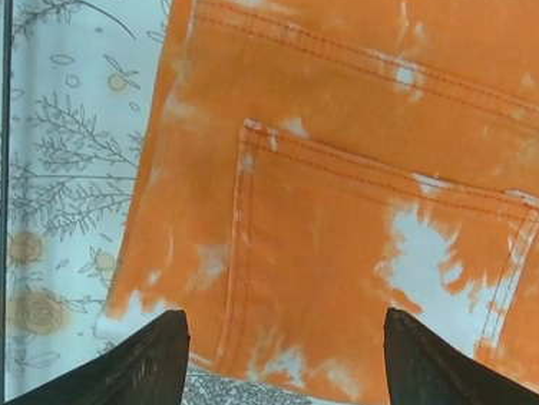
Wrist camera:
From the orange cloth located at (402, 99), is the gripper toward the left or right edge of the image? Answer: left
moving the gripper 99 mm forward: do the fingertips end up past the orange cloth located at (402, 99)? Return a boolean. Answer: false
